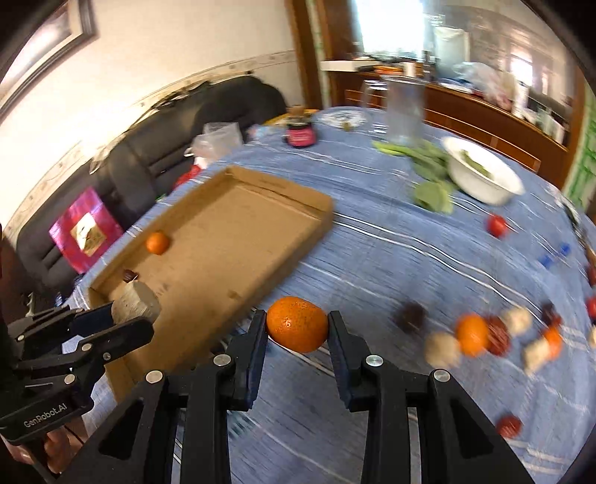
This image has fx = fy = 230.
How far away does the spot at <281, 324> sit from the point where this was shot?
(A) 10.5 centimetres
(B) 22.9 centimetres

(A) 10.5 centimetres

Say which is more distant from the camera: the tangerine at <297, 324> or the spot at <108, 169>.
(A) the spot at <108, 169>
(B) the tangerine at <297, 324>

(A) the spot at <108, 169>

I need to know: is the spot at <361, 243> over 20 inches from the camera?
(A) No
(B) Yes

(A) No

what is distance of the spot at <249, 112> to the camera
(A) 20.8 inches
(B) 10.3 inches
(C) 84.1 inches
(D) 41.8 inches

(D) 41.8 inches

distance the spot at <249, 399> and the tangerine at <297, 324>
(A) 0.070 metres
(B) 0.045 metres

(B) 0.045 metres

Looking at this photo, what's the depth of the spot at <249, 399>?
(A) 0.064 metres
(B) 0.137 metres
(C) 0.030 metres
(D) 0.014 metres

(A) 0.064 metres

